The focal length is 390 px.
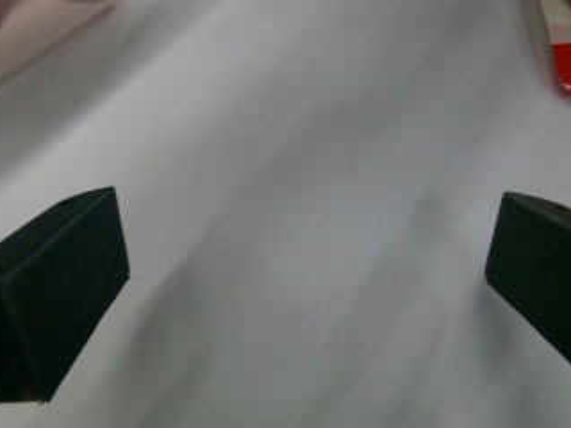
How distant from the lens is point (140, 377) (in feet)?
0.346

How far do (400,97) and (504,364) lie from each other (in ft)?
0.307

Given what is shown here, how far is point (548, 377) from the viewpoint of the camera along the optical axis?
0.336 feet

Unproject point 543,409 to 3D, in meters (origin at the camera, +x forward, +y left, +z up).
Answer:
(0.100, -0.066, -0.050)

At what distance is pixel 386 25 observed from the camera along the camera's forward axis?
0.158 m

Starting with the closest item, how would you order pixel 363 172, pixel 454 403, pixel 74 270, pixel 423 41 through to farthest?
pixel 74 270
pixel 454 403
pixel 363 172
pixel 423 41

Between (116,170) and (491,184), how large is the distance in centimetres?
12.6

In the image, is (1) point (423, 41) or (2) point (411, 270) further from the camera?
(1) point (423, 41)

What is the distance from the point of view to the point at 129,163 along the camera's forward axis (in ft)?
0.442

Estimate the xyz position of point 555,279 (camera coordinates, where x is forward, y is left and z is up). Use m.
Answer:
(0.075, -0.052, -0.013)

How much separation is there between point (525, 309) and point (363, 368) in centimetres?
4.3

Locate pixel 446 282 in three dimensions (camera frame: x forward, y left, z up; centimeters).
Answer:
(11.4, -4.7, -2.0)

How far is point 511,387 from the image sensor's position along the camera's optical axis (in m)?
0.102

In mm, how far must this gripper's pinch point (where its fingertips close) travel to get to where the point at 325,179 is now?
23

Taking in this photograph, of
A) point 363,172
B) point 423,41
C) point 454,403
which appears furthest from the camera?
point 423,41

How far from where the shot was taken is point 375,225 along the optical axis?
12.2 centimetres

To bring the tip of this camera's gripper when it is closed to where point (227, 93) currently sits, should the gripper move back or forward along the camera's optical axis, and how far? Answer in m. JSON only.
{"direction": "forward", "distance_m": 0.035}

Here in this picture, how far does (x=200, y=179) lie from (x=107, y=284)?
6.1 cm

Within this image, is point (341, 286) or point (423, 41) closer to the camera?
point (341, 286)

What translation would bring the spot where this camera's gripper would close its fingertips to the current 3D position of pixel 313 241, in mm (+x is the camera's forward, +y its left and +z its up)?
(9, 0, -7)

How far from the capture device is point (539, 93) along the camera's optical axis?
141 millimetres

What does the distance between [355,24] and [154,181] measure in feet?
0.338

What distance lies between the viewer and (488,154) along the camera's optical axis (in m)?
0.131

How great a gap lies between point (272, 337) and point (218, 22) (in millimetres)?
130

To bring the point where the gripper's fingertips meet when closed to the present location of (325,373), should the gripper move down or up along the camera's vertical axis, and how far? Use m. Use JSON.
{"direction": "down", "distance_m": 0.041}

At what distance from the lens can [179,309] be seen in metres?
0.113

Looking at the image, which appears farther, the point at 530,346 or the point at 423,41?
the point at 423,41
